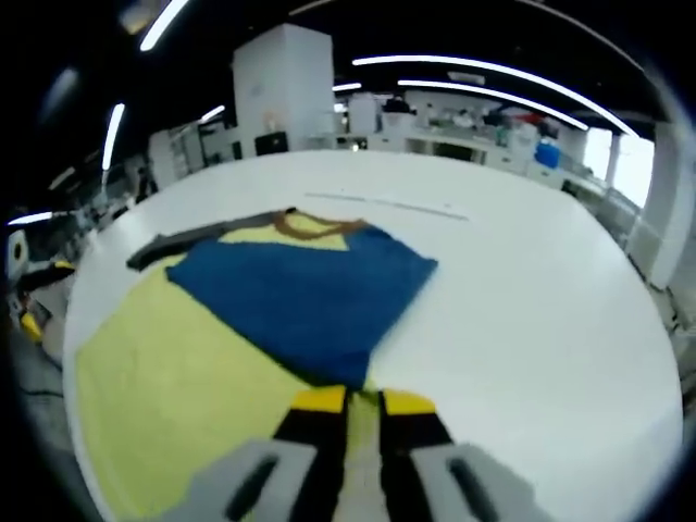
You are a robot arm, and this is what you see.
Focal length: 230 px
Can you tell how much farther the camera is from the blue sleeve at (299, 294) than from the spot at pixel (465, 357)? Answer in metres. Leave out the unit. 0.051
Between the spot at pixel (220, 141) and the spot at pixel (410, 245), which is at greater depth? spot at pixel (220, 141)
What distance is the spot at pixel (509, 400) from the camera at? Answer in metres. Leave out the unit. 0.107
Using depth, how far is the blue sleeve at (299, 294) from the spot at pixel (509, 400)? Answer in metres. Leave out the unit. 0.179
What's the extra depth of the spot at pixel (509, 290) beyond the spot at pixel (303, 368)? Answer in metres. Leave out the unit. 0.050
Tell me how far into the scene the spot at pixel (461, 106) sits, measured from the camera. Answer in metres. Leave out the unit. 4.367
What distance is there between the spot at pixel (461, 106) and the spot at pixel (410, 245)? Answer in metres. Leave out the unit. 6.844
